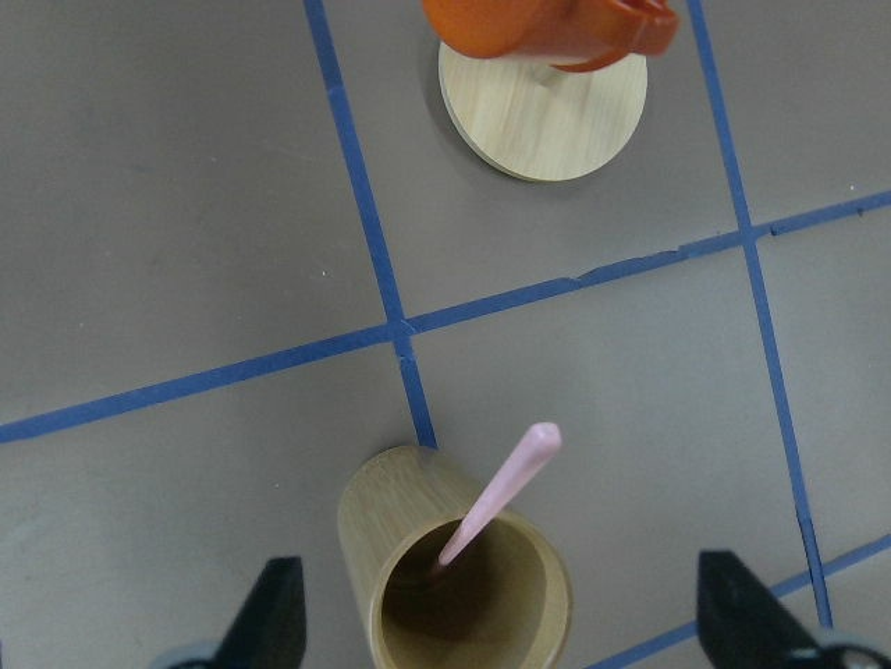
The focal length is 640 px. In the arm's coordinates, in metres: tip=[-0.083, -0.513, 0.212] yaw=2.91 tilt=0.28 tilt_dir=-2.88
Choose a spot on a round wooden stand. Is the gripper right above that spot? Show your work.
Round wooden stand: at (546, 124)
Where the gripper would land: (395, 466)
Offset right in the image ≈ 0.095 m
Offset up in the image ≈ 0.186 m
Image right, in the arm's axes = (cos(yaw), sin(yaw)) = (cos(2.91), sin(2.91)) = (-0.973, 0.230)
Image up, in the arm's axes = (-sin(yaw), cos(yaw)) = (-0.230, -0.973)
Move = offset right * image right + offset up * image up = 0.095 * (-0.973, 0.230) + 0.186 * (-0.230, -0.973) = (-0.135, -0.159) m
Goal = tip + move = (-0.083, -0.513) + (-0.135, -0.159) = (-0.218, -0.672) m
Distance to move = sqrt((-0.135)^2 + (-0.159)^2) = 0.209 m
Lined up (within 0.02 m)? 0.209 >= 0.02, so no
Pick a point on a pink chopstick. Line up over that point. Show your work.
Pink chopstick: at (500, 503)
Where the gripper would land: (395, 466)
Offset right in the image ≈ 0.016 m
Offset up in the image ≈ 0.006 m, after correcting for the viewing angle (in raw pixels, the point is below the landing spot)
Image right, in the arm's axes = (cos(yaw), sin(yaw)) = (cos(2.91), sin(2.91)) = (-0.973, 0.230)
Image up, in the arm's axes = (-sin(yaw), cos(yaw)) = (-0.230, -0.973)
Move = offset right * image right + offset up * image up = 0.016 * (-0.973, 0.230) + 0.006 * (-0.230, -0.973) = (-0.017, -0.002) m
Goal = tip + move = (-0.083, -0.513) + (-0.017, -0.002) = (-0.100, -0.515) m
Distance to move = sqrt((-0.017)^2 + (-0.002)^2) = 0.017 m
Lined up already (within 0.02 m)? 0.017 < 0.02, so yes
